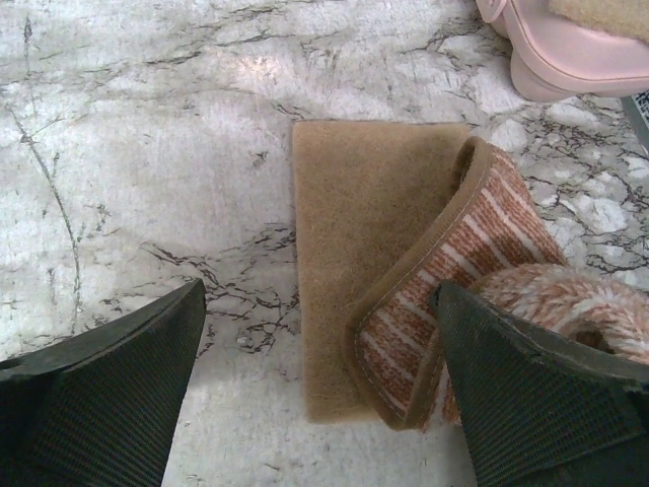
Robot, how far forward along the approach axis is the marble from your fingertips?
Answer: 10.9 cm.
For the marble, what's the left/right correction for the gripper?
Answer: 9.0 cm left.
